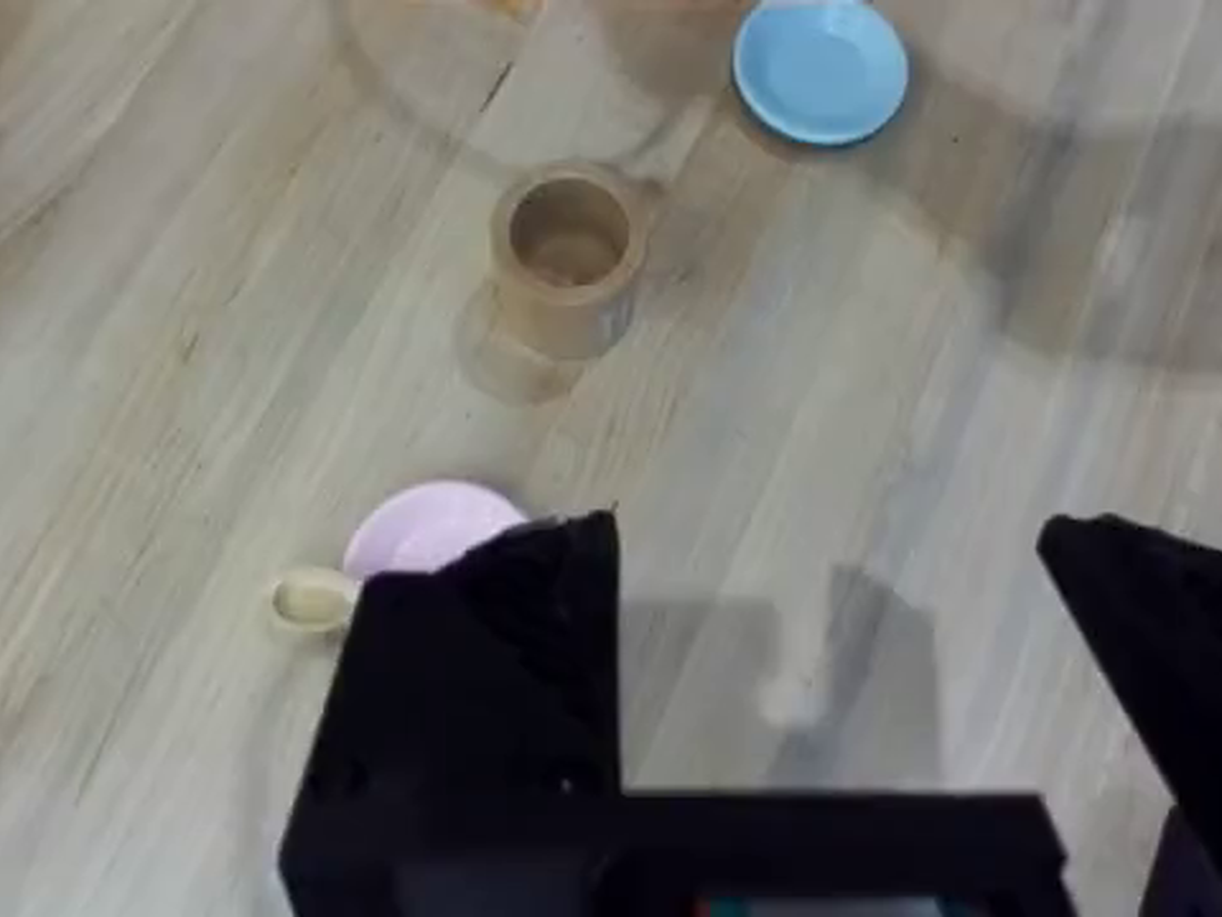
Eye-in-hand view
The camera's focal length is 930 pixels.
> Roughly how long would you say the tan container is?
0.076 m
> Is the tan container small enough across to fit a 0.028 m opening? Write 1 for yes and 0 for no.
0
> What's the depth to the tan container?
0.360 m
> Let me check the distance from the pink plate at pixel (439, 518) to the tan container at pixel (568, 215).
0.128 m
